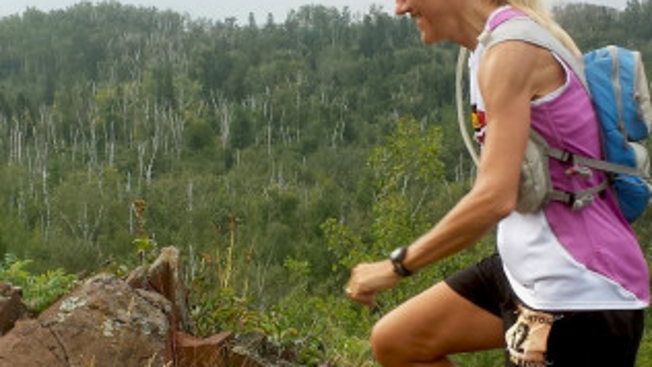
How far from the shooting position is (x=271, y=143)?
79.7 m

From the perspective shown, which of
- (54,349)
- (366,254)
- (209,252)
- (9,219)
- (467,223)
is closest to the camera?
(467,223)

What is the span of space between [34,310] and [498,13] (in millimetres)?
2838

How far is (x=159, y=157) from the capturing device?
75.6 m

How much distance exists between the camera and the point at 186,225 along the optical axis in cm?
5061

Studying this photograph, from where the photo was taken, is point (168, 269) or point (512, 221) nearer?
point (512, 221)

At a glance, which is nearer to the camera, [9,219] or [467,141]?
[467,141]

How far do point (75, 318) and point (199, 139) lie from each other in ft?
246

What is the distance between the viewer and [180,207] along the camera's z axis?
59939 mm

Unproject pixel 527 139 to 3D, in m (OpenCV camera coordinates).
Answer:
(0.44, -0.10, 2.58)

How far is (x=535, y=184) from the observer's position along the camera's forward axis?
2.62 meters

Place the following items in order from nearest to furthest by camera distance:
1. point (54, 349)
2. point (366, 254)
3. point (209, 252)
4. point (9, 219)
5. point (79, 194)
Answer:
1. point (54, 349)
2. point (209, 252)
3. point (366, 254)
4. point (9, 219)
5. point (79, 194)

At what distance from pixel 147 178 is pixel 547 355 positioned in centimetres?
6895

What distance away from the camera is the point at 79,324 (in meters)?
4.26

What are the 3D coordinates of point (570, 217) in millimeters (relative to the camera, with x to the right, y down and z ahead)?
(551, 79, 2647)

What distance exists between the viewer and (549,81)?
264 centimetres

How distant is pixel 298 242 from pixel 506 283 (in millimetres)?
48310

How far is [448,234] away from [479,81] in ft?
1.15

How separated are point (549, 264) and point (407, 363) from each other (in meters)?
0.65

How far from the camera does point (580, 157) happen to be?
2674mm

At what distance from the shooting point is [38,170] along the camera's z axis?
71073 mm

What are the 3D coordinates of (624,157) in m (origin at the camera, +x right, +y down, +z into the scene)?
(0.68, -0.06, 2.70)

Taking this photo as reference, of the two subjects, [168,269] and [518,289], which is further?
[168,269]
